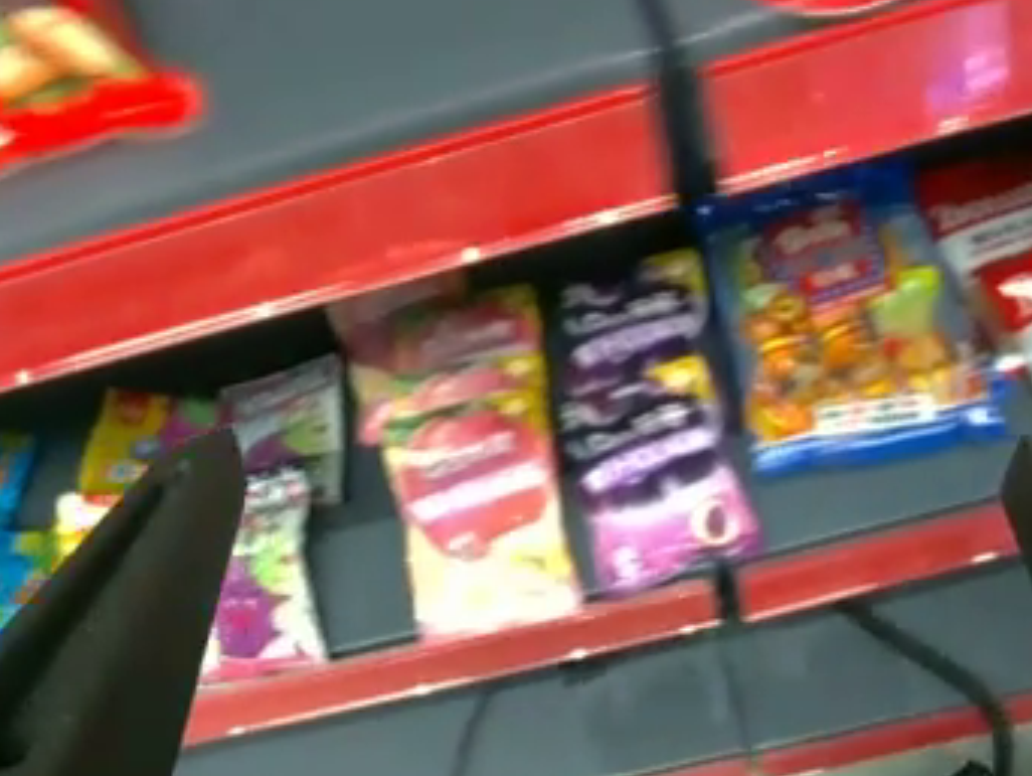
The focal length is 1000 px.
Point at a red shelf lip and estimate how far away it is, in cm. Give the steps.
Position in the image: (553, 173)
Edge pixels: (104, 236), (136, 352)
Apparent span = √((136 − 104)² + (352 − 236)²) = 120 px
True span ≈ 3.9 cm
Distance = focal length × true span / apparent span = 1000 × 3.9 / 120 = 32.5 cm
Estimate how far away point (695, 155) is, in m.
0.313
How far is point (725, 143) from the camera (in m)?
0.307
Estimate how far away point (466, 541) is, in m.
0.684
